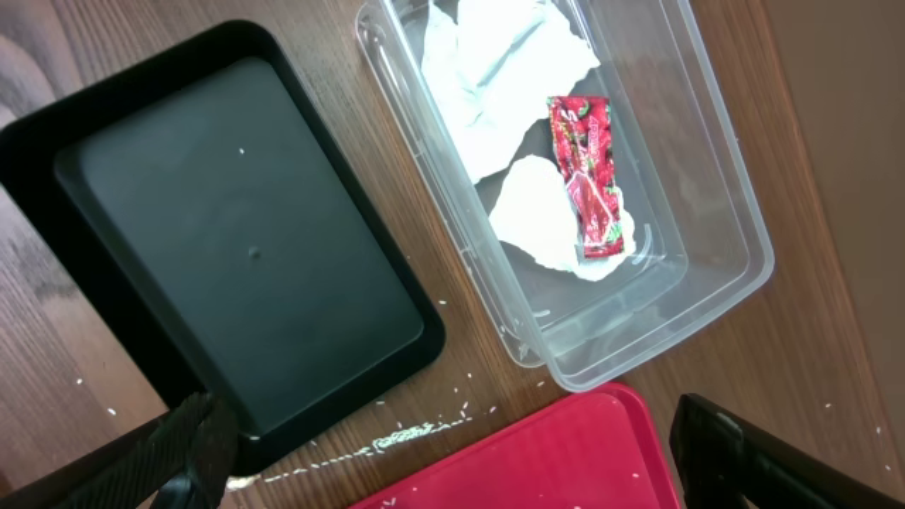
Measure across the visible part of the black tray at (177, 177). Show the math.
True span ≈ 28.4 cm
Edges: (115, 75), (334, 422)
Apparent span = sqrt((334 - 115)^2 + (422 - 75)^2) = 410 px
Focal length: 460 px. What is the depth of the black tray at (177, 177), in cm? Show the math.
Distance from the camera = focal length * true span / apparent span = 460 * 28.4 / 410 = 31.9 cm
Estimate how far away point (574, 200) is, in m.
0.373
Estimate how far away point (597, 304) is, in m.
0.407
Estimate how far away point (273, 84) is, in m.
0.339
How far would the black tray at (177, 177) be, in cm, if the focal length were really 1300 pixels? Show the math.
Distance from the camera = focal length * true span / apparent span = 1300 * 28.4 / 410 = 90.0 cm
